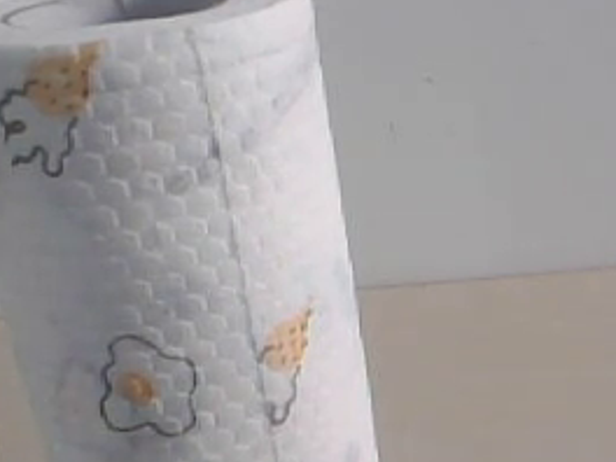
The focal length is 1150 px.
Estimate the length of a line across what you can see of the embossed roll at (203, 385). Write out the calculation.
True span: about 7.5 cm
Opposite edges: (43, 428), (361, 344)
Apparent span = sqrt((361 - 43)^2 + (428 - 344)^2) = 329 px
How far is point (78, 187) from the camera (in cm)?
22.6
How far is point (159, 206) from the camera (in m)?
0.229
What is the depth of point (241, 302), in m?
0.244
